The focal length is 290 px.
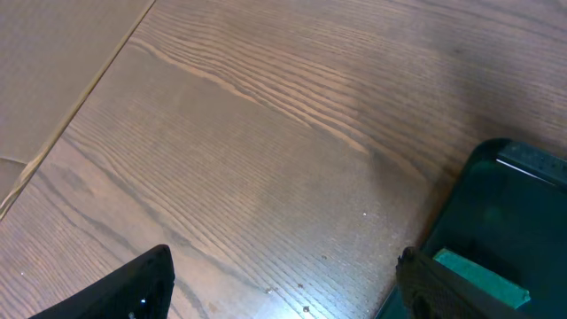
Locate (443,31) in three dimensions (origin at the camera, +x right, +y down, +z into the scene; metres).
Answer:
(0.181, -0.148, 0.328)

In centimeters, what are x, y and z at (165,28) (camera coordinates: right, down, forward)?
(-19.9, -21.6, 47.2)

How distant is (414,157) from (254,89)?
21.4cm

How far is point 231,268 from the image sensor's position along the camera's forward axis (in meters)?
0.319

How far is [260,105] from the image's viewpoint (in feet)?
1.220

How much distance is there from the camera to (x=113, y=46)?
490 millimetres

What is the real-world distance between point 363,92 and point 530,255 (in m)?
0.219

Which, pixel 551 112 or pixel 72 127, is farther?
pixel 72 127

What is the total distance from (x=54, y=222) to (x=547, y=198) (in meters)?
0.598

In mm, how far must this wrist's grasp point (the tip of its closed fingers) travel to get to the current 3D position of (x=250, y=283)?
238

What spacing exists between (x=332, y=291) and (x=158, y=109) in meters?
0.341

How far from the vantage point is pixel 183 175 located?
37.5cm

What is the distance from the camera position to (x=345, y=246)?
291mm

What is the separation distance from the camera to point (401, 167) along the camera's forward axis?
0.298m

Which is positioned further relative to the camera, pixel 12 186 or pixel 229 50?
pixel 12 186

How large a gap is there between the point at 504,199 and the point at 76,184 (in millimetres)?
539

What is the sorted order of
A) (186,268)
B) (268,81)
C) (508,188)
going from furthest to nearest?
(268,81), (186,268), (508,188)

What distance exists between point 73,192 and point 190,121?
21.3cm

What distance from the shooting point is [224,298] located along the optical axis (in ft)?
1.024

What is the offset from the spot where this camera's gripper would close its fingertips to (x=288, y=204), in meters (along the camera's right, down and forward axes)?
(0.004, 0.016, 0.226)

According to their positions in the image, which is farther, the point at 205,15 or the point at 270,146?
the point at 205,15

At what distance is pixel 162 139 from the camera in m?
0.403

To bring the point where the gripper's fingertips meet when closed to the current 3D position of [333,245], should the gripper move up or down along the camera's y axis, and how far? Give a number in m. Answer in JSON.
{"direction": "down", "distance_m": 0.053}

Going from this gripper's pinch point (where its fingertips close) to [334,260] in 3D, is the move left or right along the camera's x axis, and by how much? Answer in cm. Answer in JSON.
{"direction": "right", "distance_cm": 5.0}

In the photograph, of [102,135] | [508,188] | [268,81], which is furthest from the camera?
[102,135]

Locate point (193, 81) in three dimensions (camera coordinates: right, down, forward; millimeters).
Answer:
(-134, -114, 419)

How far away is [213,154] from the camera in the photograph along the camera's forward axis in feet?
1.217
